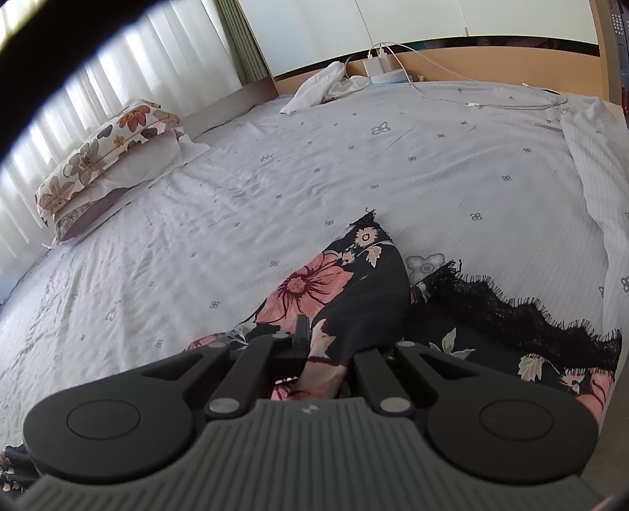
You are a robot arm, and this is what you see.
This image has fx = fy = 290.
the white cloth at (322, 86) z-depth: 93.3 cm
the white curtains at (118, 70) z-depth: 110.2 cm
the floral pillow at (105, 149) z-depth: 89.4 cm
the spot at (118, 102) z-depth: 117.6 cm
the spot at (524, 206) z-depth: 24.2 cm
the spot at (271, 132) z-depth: 84.8 cm
